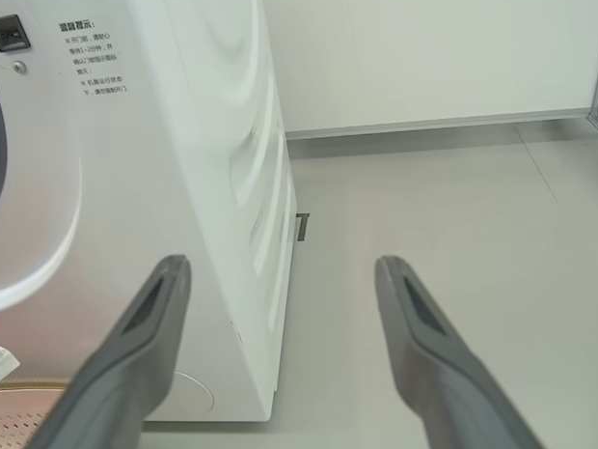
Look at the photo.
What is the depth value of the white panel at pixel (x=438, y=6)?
31.4 in
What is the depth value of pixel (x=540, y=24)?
31.6 in
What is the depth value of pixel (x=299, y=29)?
32.9 in
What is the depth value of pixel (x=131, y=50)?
10.6 in
